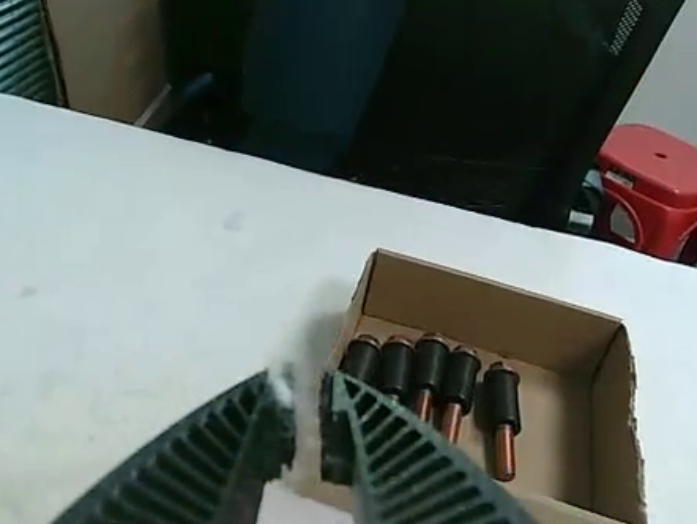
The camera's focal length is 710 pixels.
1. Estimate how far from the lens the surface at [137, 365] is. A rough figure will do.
Relative to the camera, the surface at [137, 365] sits at a depth of 15 inches.
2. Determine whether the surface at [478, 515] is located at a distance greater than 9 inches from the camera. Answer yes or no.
no
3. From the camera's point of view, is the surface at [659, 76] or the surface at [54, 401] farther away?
Comparing the surface at [54, 401] with the surface at [659, 76], the object at greater depth is the surface at [659, 76].
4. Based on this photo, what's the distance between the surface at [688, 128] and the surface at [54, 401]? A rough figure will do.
From the surface at [688, 128] to the surface at [54, 401] it is 83 inches.
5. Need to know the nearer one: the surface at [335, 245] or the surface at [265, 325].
The nearer to the camera, of the surface at [335, 245] and the surface at [265, 325], is the surface at [265, 325].
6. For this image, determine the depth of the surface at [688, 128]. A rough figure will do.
From where the picture was taken, the surface at [688, 128] is about 82 inches away.
